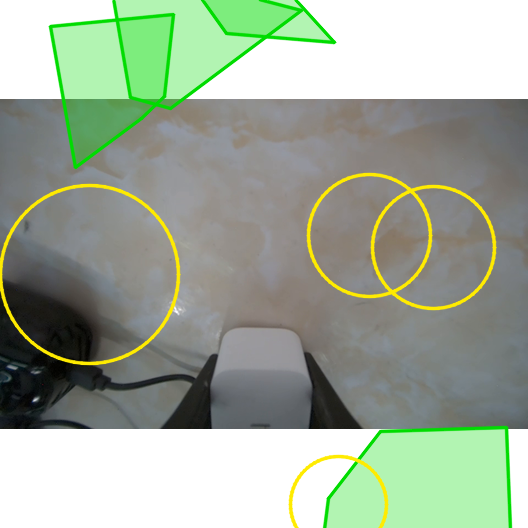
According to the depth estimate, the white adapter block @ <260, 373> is 6.9 cm from the camera.
